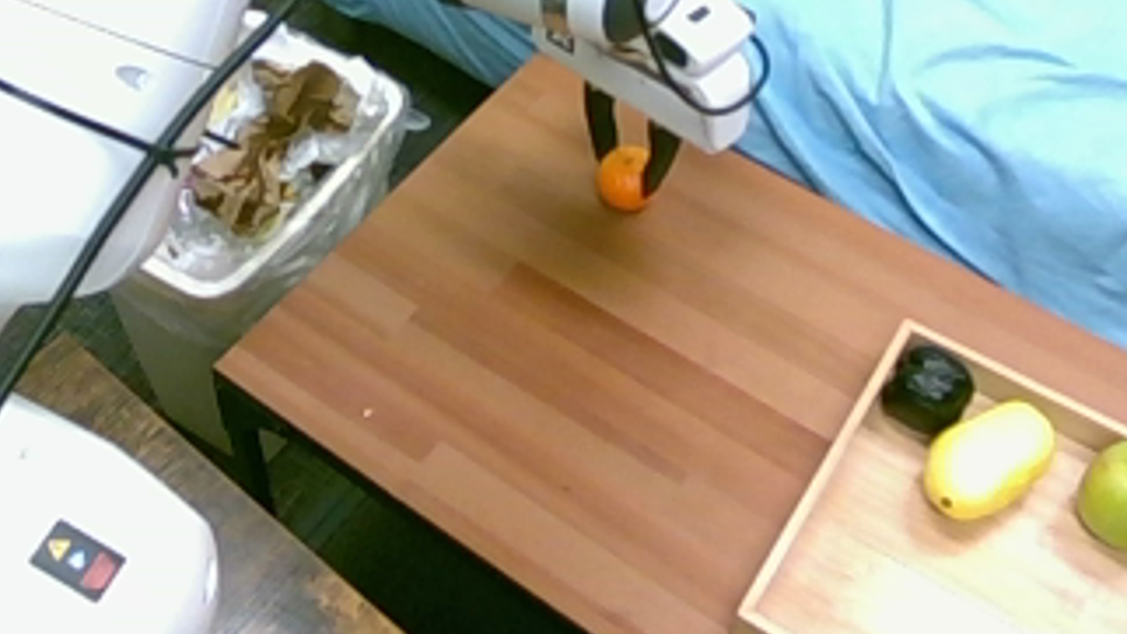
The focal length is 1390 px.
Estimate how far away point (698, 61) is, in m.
1.004
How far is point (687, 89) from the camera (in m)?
1.050
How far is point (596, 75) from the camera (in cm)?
112.8
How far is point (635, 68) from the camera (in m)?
1.084
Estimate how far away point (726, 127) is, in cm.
104.5
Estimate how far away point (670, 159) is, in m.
1.143
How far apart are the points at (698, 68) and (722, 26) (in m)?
0.040
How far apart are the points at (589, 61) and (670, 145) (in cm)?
9.4
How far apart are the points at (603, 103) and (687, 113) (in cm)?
10.6
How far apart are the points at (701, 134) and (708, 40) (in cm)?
8.4
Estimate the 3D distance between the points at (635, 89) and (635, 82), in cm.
0.7
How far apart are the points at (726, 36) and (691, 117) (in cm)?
7.5
